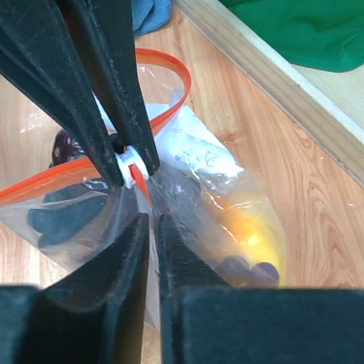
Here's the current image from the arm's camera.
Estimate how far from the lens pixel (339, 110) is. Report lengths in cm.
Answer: 42.8 cm
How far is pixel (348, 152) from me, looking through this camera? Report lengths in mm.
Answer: 436 mm
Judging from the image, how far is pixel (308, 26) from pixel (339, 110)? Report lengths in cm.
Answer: 16.6 cm
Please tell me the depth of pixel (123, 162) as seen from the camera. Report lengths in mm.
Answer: 144 mm
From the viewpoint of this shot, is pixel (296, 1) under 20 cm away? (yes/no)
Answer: no
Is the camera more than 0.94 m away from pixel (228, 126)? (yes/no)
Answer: no
